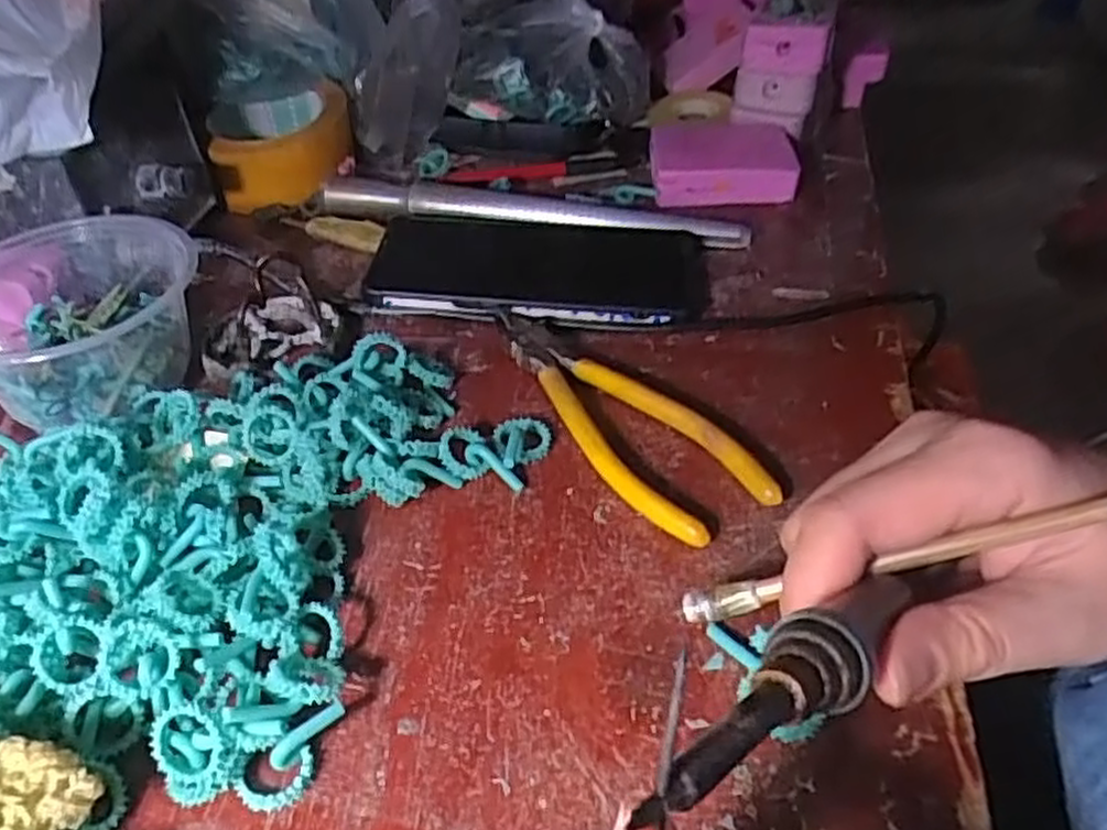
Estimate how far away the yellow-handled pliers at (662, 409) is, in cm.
35.4
